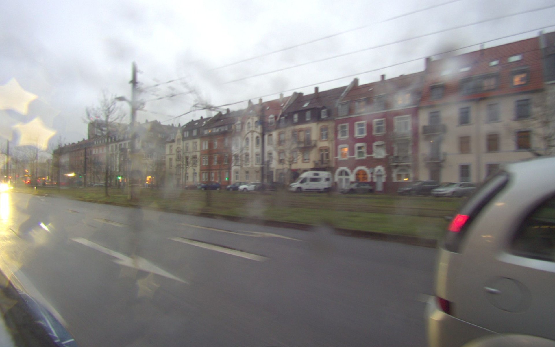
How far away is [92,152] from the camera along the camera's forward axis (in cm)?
5625

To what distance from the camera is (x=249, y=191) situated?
1672 inches

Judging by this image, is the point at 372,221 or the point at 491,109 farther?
the point at 491,109

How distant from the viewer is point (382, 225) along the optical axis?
26.3 ft

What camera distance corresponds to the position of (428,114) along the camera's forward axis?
3627 centimetres

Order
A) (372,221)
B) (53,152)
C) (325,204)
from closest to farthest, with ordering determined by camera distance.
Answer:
1. (372,221)
2. (325,204)
3. (53,152)

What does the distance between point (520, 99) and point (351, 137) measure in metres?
19.3

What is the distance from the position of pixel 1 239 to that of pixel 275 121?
4824 cm

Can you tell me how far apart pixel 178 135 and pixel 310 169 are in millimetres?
41503

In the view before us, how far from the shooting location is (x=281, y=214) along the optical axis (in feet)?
35.2

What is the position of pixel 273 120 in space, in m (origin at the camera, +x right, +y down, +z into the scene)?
(0.15, -9.50, 53.80)

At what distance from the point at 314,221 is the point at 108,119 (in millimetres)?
19790

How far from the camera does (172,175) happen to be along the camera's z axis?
75.4 meters

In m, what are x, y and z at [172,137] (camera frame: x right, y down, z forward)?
(-26.44, -8.93, 76.00)

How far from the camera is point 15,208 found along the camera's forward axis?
17.3m

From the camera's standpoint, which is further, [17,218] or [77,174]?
[77,174]

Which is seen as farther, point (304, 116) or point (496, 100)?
point (304, 116)

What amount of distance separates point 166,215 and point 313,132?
37.1 m

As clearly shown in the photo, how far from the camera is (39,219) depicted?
1163 cm

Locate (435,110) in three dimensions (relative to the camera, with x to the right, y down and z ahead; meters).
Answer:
(20.08, -7.41, 35.74)

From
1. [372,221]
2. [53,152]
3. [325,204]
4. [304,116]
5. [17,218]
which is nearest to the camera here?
[372,221]

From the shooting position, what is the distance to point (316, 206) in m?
16.3

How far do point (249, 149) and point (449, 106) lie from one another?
112 ft
